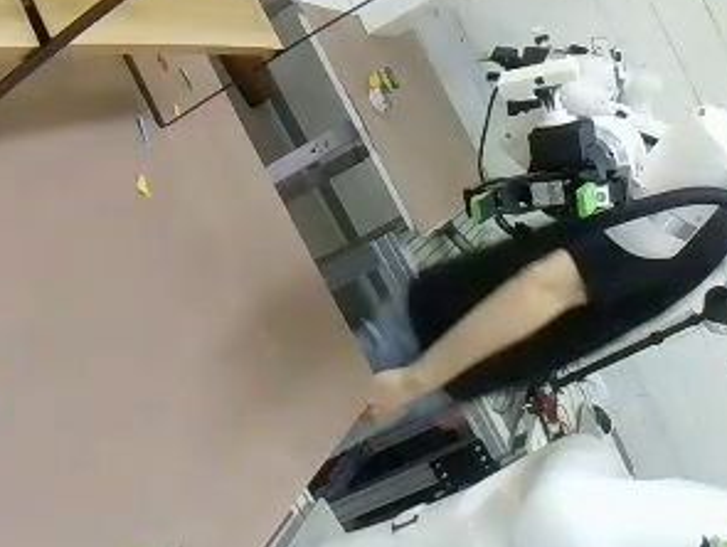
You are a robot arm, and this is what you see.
### Report the depth value at pixel x=316, y=378. Give it in mm. Leave out the unit.
1017

### What's the distance to pixel x=139, y=274 from the camera position? Give it in mm. Leave out the unit.
798

### Does the camera see pixel x=469, y=92 from a shorter distance than pixel x=437, y=117? Reply YES or NO.
NO

